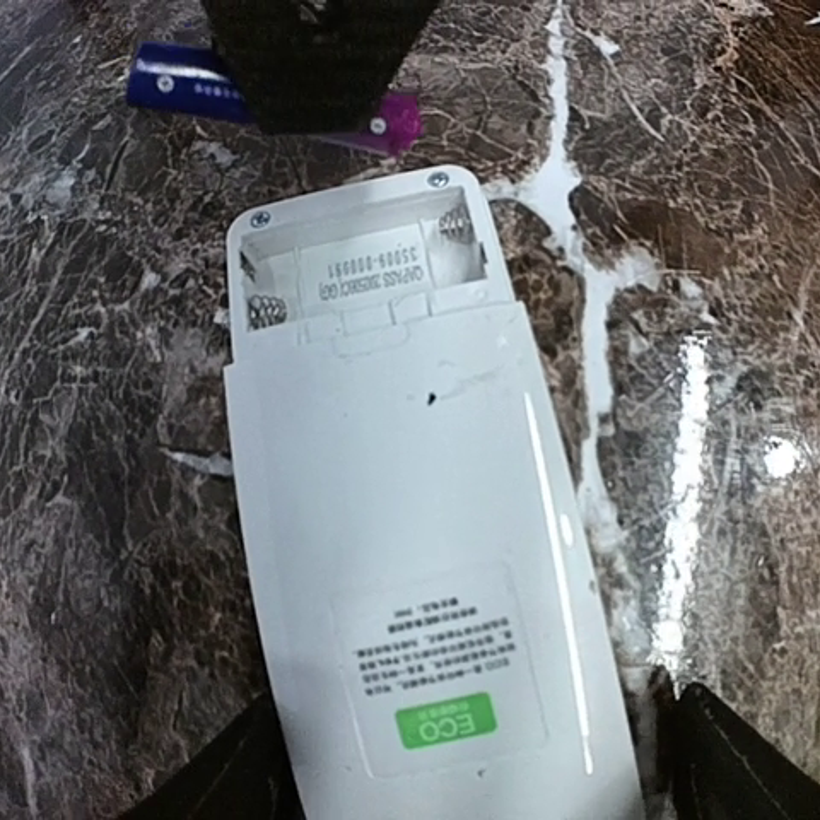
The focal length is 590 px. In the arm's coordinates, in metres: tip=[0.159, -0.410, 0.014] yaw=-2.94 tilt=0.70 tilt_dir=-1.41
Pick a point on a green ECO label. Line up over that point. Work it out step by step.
Green ECO label: pixel (460, 718)
Where the gripper would land: (484, 723)
Offset right in the image ≈ -0.004 m
Offset up in the image ≈ 0.005 m
Image right, in the arm's axes = (cos(yaw), sin(yaw)) = (cos(-2.94), sin(-2.94)) = (-0.980, -0.200)
Image up, in the arm's axes = (-sin(yaw), cos(yaw)) = (0.200, -0.980)
Move = offset right × image right + offset up × image up = -0.004 × (-0.980, -0.200) + 0.005 × (0.200, -0.980) = (0.005, -0.004) m
New position = tip + move = (0.159, -0.410) + (0.005, -0.004) = (0.164, -0.414) m
Distance to move = √(0.005² + (-0.004)²) = 0.006 m
Lined up to begin with (within 0.02 m)? 0.006 < 0.02, so yes
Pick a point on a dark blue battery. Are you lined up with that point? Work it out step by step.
Dark blue battery: pixel (171, 77)
Where the gripper would land: (484, 723)
Offset right in the image ≈ -0.041 m
Offset up in the image ≈ 0.087 m
Image right, in the arm's axes = (cos(yaw), sin(yaw)) = (cos(-2.94), sin(-2.94)) = (-0.980, -0.200)
Image up, in the arm's axes = (-sin(yaw), cos(yaw)) = (0.200, -0.980)
Move = offset right × image right + offset up × image up = -0.041 × (-0.980, -0.200) + 0.087 × (0.200, -0.980) = (0.058, -0.077) m
New position = tip + move = (0.159, -0.410) + (0.058, -0.077) = (0.217, -0.487) m
Distance to move = √(0.058² + (-0.077)²) = 0.096 m
Lined up (within 0.02 m)? 0.096 ≥ 0.02, so no
